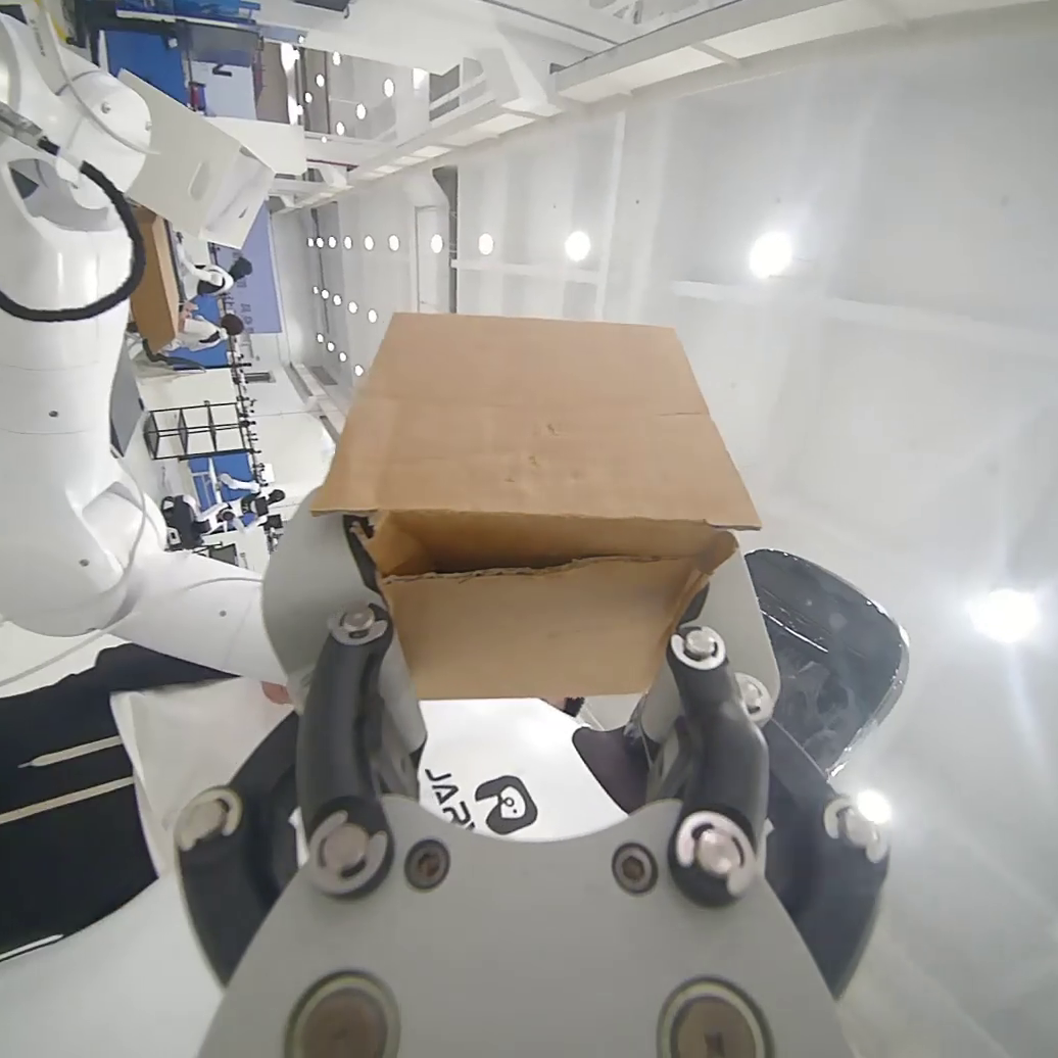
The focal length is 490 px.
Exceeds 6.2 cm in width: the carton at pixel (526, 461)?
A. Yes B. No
A. Yes
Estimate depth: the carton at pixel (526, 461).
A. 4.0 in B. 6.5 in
A. 4.0 in
